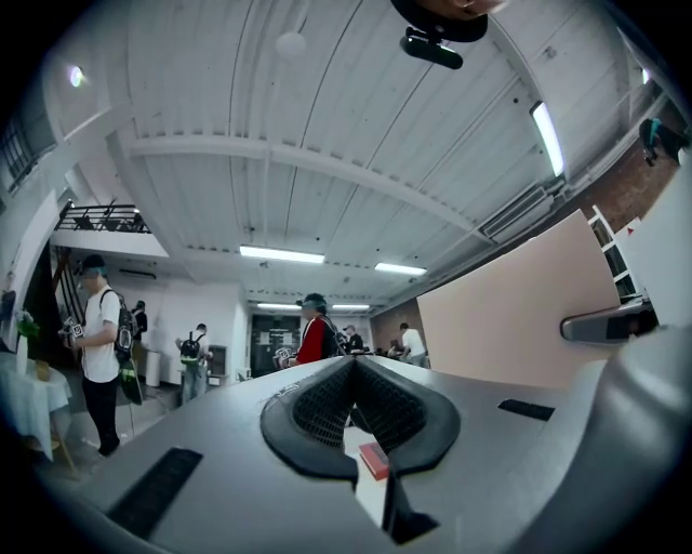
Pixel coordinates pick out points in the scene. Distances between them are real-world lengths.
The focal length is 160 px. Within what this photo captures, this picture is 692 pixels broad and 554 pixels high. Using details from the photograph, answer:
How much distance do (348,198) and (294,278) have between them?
259.9cm

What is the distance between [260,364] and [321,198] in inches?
201.49

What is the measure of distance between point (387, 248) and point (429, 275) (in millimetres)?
2030

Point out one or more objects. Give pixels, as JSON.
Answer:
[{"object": "panel", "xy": [519, 315]}]

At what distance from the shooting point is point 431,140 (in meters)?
1.324

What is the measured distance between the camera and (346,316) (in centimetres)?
515.6

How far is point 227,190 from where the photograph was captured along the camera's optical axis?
159.1 centimetres

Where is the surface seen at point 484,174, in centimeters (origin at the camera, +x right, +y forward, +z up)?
(183.6, 164.6, 135.1)

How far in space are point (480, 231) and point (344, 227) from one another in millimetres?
2484

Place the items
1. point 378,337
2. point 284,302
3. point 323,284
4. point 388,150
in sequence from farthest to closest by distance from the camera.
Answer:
point 378,337
point 284,302
point 323,284
point 388,150

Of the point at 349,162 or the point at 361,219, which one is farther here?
the point at 361,219

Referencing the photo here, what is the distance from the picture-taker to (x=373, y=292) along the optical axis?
5.313m

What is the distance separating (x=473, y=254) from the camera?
3.515 m

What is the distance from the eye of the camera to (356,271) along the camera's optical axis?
374.8 cm

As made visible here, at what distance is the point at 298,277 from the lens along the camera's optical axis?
3887 mm

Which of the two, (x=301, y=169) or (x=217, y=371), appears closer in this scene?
(x=301, y=169)

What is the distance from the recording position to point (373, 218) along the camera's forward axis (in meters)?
2.356

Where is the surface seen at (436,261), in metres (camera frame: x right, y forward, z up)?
(2.055, 3.633, 0.297)
